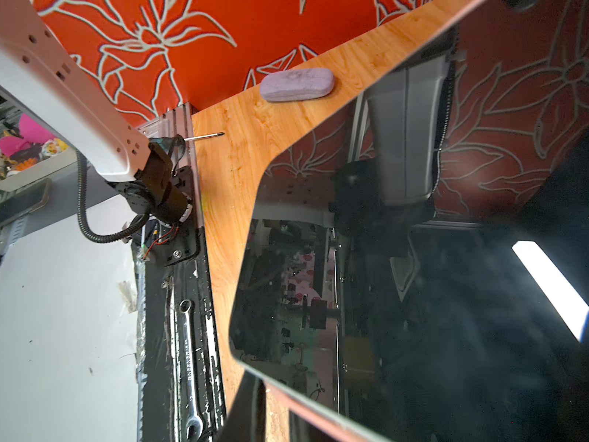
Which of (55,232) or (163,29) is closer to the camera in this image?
(163,29)

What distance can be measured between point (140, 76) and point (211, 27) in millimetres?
198

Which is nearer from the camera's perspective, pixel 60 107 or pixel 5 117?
pixel 60 107

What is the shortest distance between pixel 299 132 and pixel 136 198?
0.311 m

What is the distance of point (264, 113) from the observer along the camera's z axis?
1.760ft

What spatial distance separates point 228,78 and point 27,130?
0.537 m

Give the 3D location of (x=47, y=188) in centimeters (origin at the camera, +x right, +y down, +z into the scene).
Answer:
(-63.9, -7.9, 59.6)

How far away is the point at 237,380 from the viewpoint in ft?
1.076

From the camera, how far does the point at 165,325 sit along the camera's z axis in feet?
1.239

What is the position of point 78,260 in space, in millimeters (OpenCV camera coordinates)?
(-440, 75, 477)

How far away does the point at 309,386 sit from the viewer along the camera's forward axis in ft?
0.249

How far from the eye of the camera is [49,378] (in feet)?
1.263

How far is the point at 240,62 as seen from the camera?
0.590 metres

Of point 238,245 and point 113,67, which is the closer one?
point 238,245

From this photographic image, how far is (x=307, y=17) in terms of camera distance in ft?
1.841

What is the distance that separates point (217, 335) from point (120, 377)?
0.537 ft

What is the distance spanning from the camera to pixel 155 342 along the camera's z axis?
0.372 metres
